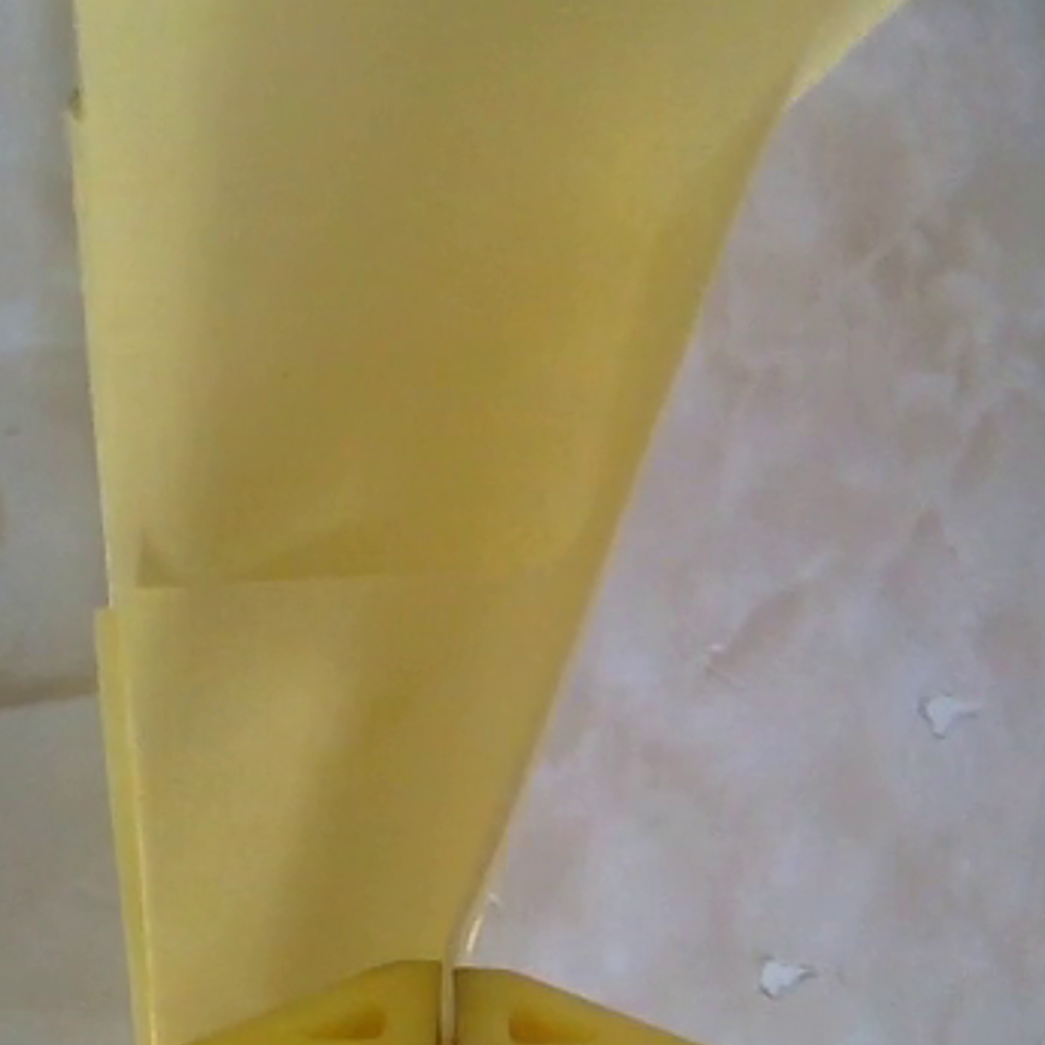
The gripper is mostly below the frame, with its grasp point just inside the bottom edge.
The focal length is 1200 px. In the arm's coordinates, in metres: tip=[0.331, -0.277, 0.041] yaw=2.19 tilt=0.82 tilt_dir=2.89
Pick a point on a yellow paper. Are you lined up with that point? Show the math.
Yellow paper: pixel (431, 113)
Where the gripper would land, going straight down: (279, 957)
Error right in the image ~ 0.015 m
Error up in the image ~ 0.085 m
Image right, in the arm's axes = (cos(yaw), sin(yaw)) = (cos(2.19), sin(2.19)) = (-0.580, 0.814)
Image up, in the arm's axes = (-sin(yaw), cos(yaw)) = (-0.814, -0.580)
Move = error right * image right + error up * image up = 0.015 * (-0.580, 0.814) + 0.085 * (-0.814, -0.580) = (-0.078, -0.037) m
New position = tip + move = (0.331, -0.277) + (-0.078, -0.037) = (0.253, -0.314) m
Length of the move = sqrt((-0.078)**2 + (-0.037)**2) = 0.086 m
Lined up (within 0.02 m)? 0.086 >= 0.02, so no
